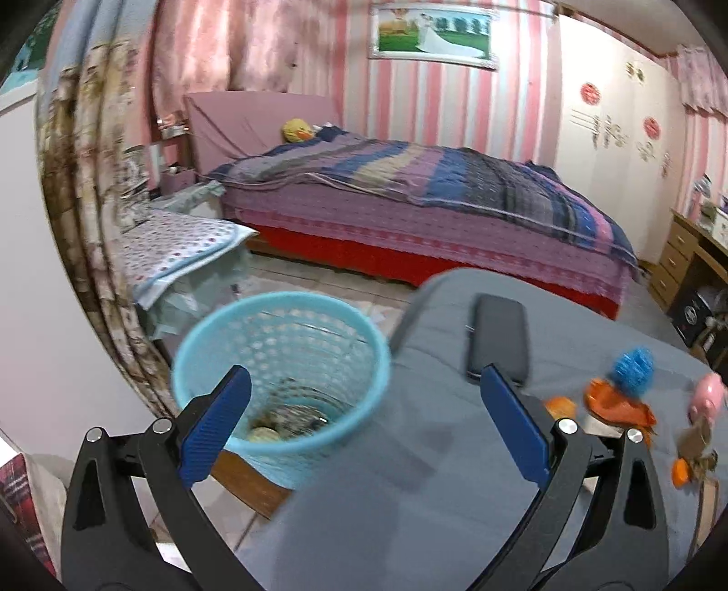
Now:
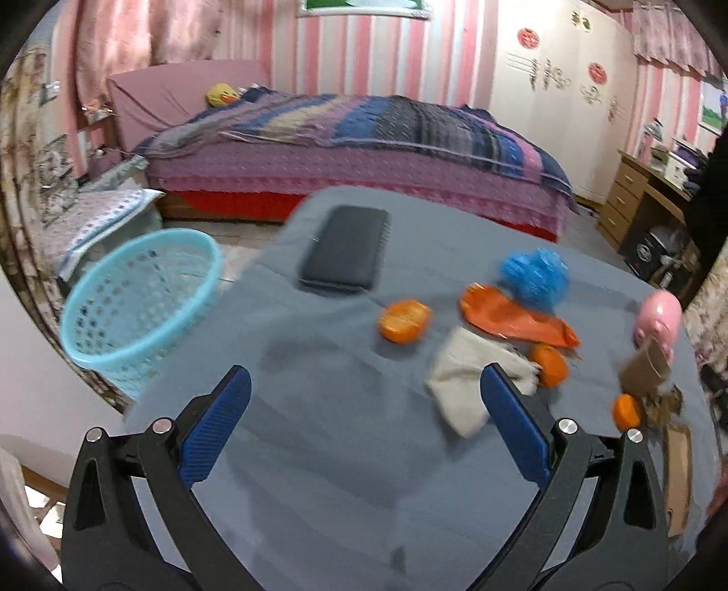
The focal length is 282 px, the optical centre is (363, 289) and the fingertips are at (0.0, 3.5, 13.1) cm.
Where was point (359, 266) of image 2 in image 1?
[517, 362]
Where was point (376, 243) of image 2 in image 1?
[524, 339]
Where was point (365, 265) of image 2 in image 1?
[520, 361]
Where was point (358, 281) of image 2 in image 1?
[519, 377]
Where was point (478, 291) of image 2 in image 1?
[598, 384]
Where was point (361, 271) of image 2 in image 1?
[520, 367]
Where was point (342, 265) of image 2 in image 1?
[505, 361]
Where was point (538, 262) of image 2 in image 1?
[637, 359]
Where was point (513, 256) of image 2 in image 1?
[623, 356]
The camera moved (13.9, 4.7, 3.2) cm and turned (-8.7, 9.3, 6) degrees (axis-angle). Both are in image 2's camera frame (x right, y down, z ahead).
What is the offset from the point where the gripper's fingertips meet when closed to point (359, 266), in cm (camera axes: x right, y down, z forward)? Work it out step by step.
In image 1: (517, 362)
Lens distortion: too large to triangulate
Depth ≈ 28.8 cm
Right of the camera = (x − centre x) × depth ÷ focal length = (359 − 363) × 28.8 ÷ 282 = -0.4 cm
Down from the camera = (y − centre y) × depth ÷ focal length = (266 − 289) × 28.8 ÷ 282 = -2.3 cm
Offset = (right, down, depth) − fingertips = (-0.4, -2.3, 28.8) − (0.0, 3.5, 13.1) = (-0.4, -5.8, 15.7) cm
Between the fingers? no
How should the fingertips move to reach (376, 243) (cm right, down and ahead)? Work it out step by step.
In image 1: (524, 339)
Lens distortion: too large to triangulate
Depth ≈ 31.6 cm
Right of the camera = (x − centre x) × depth ÷ focal length = (376 − 363) × 31.6 ÷ 282 = 1.5 cm
Down from the camera = (y − centre y) × depth ÷ focal length = (243 − 289) × 31.6 ÷ 282 = -5.2 cm
Offset = (right, down, depth) − fingertips = (1.5, -5.2, 31.6) − (0.0, 3.5, 13.1) = (1.5, -8.7, 18.5) cm
Between the fingers? no
